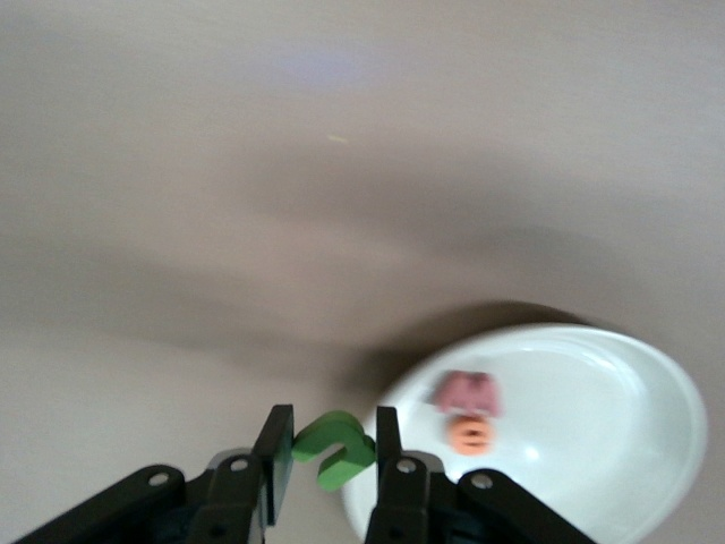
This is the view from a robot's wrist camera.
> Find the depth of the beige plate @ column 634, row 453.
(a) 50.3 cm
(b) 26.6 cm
b
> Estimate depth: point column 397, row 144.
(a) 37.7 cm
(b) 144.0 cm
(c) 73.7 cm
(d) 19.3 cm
d
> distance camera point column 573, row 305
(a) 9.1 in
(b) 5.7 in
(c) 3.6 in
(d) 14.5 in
a
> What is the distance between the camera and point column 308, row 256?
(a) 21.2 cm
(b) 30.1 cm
a
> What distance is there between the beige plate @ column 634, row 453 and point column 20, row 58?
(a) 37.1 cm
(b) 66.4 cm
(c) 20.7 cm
a
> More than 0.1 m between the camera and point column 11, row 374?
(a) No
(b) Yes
b
